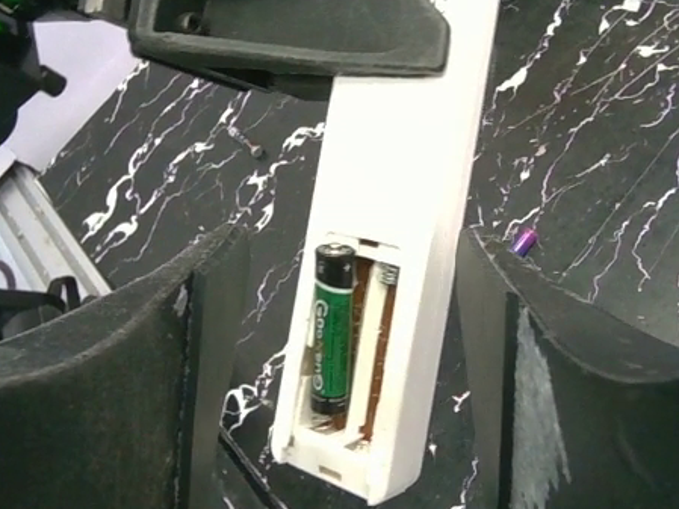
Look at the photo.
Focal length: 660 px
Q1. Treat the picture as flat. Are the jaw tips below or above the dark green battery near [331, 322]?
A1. above

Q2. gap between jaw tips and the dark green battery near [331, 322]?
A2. 0.9 in

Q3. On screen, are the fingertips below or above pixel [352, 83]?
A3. below

